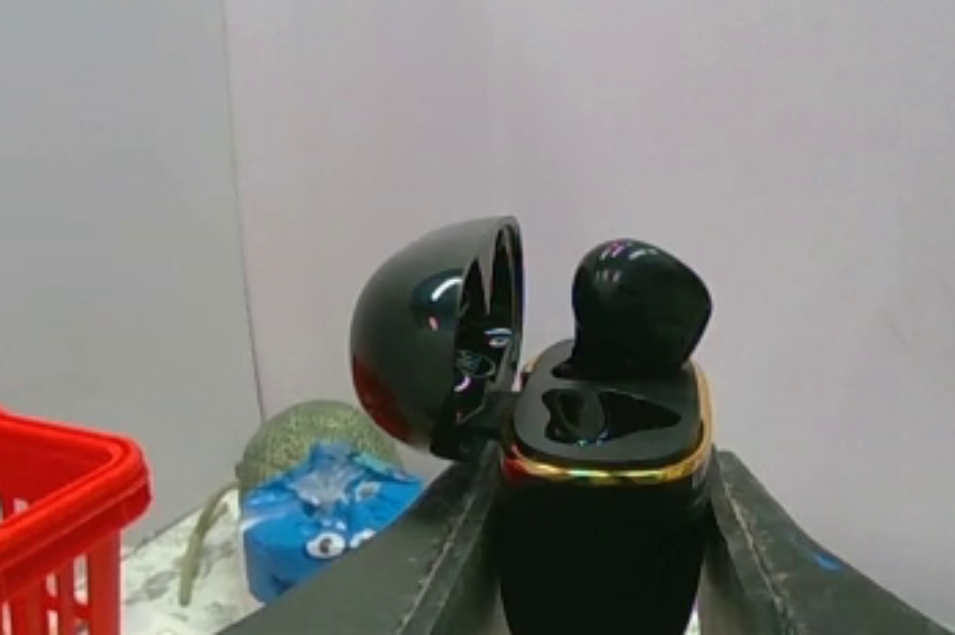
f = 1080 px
### The earbud at (x=641, y=302) width? Answer in centimeters.
1.6

### Range to the earbud at (x=641, y=302)? Answer in centimeters.
13.0

